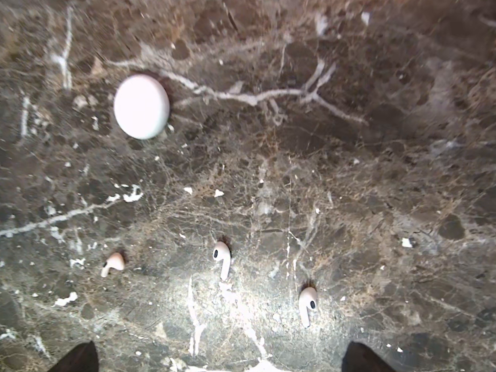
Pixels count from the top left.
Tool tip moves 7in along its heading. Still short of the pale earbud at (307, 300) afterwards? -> no
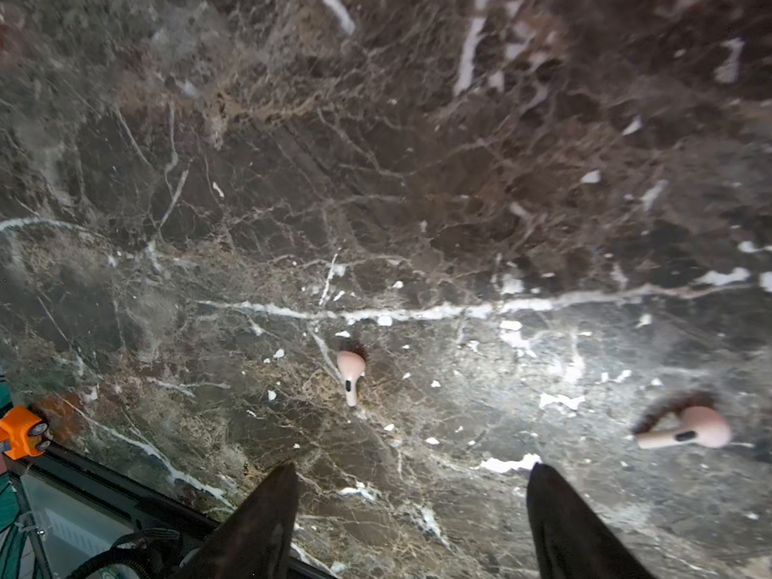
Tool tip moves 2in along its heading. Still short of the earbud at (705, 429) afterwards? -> no
